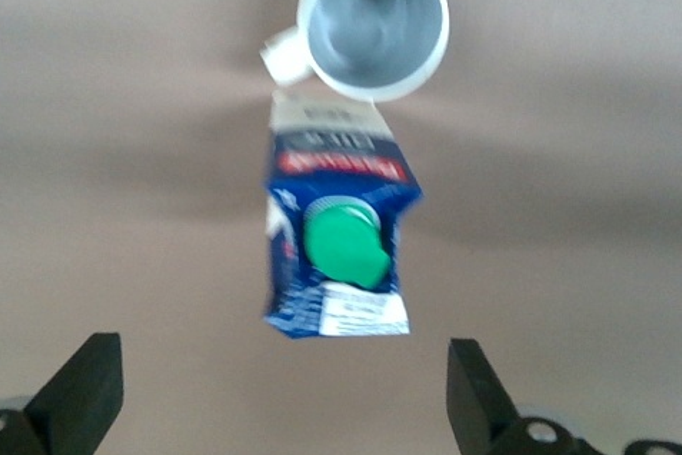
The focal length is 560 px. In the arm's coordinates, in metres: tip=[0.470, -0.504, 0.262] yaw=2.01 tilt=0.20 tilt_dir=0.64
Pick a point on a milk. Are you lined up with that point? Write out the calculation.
Milk: at (338, 243)
Where the gripper would land: (288, 259)
Gap right in the picture ≈ 0.021 m
Gap up in the picture ≈ 0.009 m
Picture right, in the arm's axes = (cos(yaw), sin(yaw)) = (cos(2.01), sin(2.01)) = (-0.425, 0.905)
Picture up, in the arm's axes = (-sin(yaw), cos(yaw)) = (-0.905, -0.425)
Move = gap right * picture right + gap up * picture up = 0.021 * (-0.425, 0.905) + 0.009 * (-0.905, -0.425) = (-0.017, 0.015) m
New position = tip + move = (0.470, -0.504) + (-0.017, 0.015) = (0.453, -0.489) m
Distance to move = sqrt((-0.017)^2 + 0.015^2) = 0.023 m
Lined up (within 0.02 m)? 0.023 >= 0.02, so no
